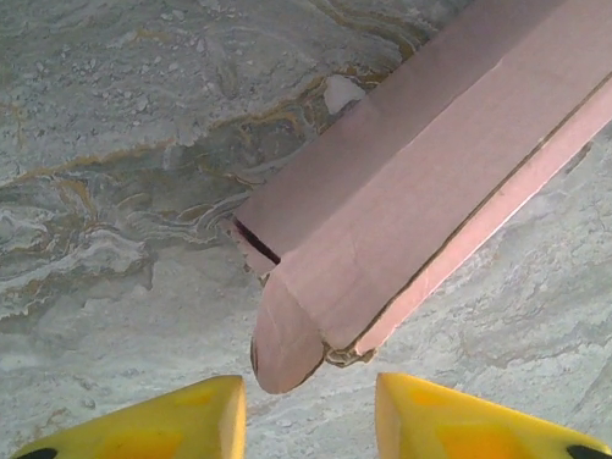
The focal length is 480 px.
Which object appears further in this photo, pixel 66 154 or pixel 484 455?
pixel 66 154

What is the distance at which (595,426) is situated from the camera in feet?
1.003

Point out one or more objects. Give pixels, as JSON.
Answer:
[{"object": "pink paper box", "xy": [455, 160]}]

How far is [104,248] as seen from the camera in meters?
0.224

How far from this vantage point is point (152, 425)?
71mm

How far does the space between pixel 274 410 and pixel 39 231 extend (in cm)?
14.6

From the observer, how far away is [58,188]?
21.6 cm

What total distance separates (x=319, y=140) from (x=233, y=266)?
0.246 ft

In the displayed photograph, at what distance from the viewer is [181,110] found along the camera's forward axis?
22.4 centimetres

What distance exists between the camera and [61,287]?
22.1cm

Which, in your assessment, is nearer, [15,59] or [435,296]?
[15,59]

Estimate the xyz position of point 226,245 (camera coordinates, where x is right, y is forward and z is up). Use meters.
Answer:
(-0.039, 0.237, -0.008)

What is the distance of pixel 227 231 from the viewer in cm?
23.0

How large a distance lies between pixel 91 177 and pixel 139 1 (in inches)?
3.28

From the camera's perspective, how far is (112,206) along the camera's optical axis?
222 mm

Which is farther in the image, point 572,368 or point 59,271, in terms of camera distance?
point 572,368

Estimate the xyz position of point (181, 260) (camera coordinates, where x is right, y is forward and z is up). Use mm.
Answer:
(-61, 233, -15)

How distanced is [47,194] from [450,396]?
0.659 ft
